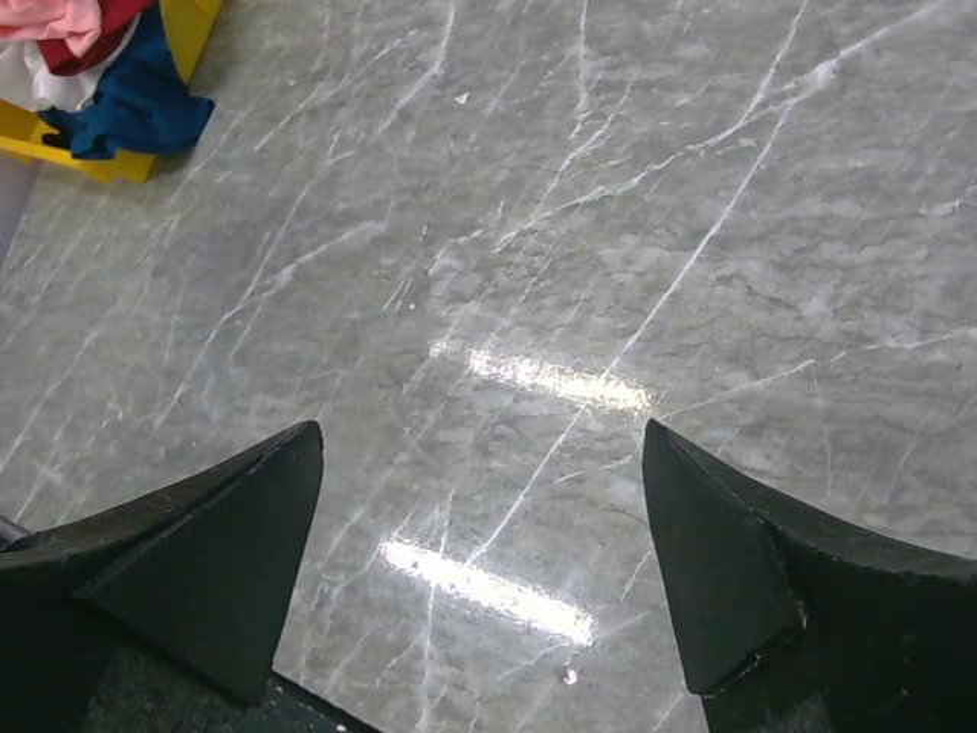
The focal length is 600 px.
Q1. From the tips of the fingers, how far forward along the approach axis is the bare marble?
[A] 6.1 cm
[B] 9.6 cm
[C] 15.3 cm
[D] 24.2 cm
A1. D

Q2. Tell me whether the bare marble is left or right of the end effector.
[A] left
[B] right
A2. A

